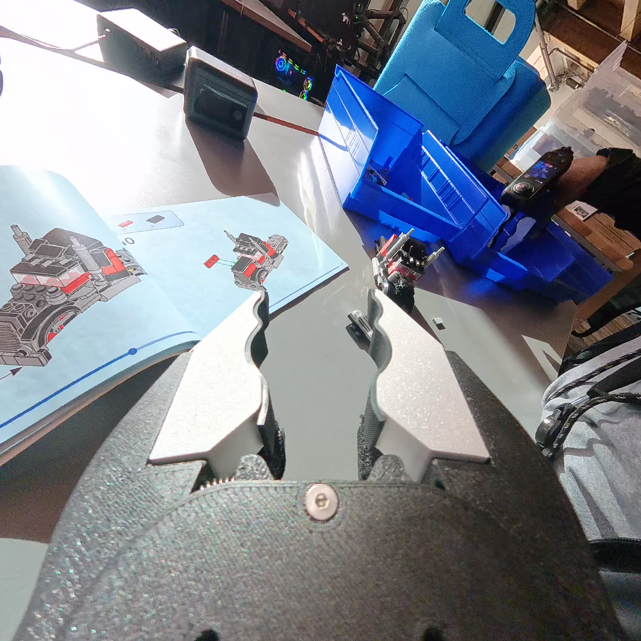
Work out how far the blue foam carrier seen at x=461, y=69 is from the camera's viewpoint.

about 54.5 cm

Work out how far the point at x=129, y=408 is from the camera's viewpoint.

about 13.2 cm

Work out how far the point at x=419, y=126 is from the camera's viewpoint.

about 55.5 cm

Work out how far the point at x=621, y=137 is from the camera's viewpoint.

about 123.3 cm

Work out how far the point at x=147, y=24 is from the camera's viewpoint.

about 36.0 cm

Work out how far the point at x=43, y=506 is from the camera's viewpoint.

about 10.2 cm

